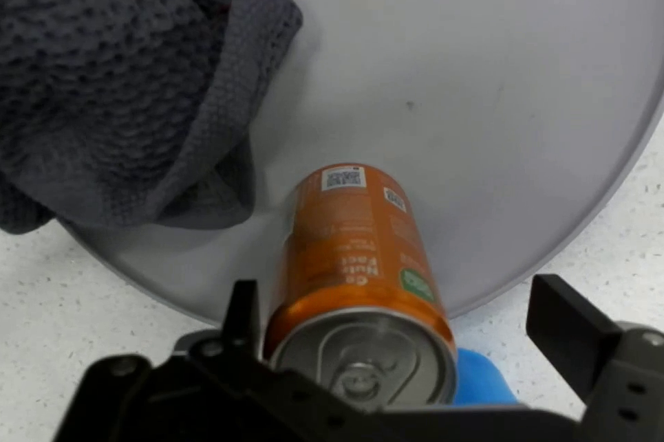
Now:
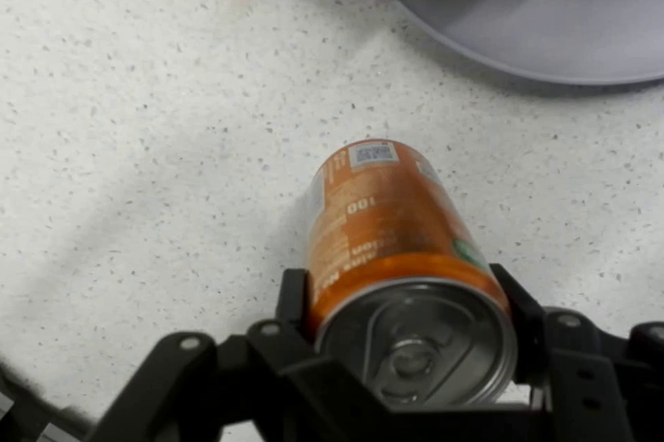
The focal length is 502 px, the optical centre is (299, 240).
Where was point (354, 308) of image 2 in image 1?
moved
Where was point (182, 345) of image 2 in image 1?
on the gripper
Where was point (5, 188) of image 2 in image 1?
out of view
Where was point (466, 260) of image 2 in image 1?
moved
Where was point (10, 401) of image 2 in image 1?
out of view
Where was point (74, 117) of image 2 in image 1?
out of view
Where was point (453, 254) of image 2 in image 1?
moved
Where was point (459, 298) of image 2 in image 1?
moved
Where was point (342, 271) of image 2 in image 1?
moved
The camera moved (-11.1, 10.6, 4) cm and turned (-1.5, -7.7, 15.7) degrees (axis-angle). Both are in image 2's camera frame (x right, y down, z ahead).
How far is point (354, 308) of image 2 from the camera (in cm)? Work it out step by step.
Same point in image 1: it moved, so can't triangulate
Depth ≈ 13.7 cm
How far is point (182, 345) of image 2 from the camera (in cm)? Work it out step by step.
Same point in image 1: it moves with the camera, so can't triangulate
Depth ≈ 11.7 cm
